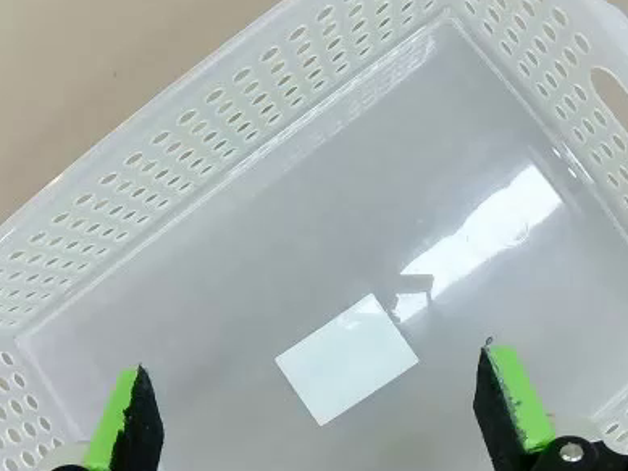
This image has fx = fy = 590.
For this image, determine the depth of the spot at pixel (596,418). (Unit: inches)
Roughly 8.9 in.
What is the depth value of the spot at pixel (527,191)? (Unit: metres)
Roughly 0.238 m.
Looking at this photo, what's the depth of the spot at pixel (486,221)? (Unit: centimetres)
Roughly 23.9 cm.
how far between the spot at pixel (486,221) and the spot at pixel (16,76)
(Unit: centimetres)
Roughly 24.3 cm.
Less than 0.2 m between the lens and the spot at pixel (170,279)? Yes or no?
No.
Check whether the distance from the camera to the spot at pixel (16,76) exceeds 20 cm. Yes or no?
Yes.
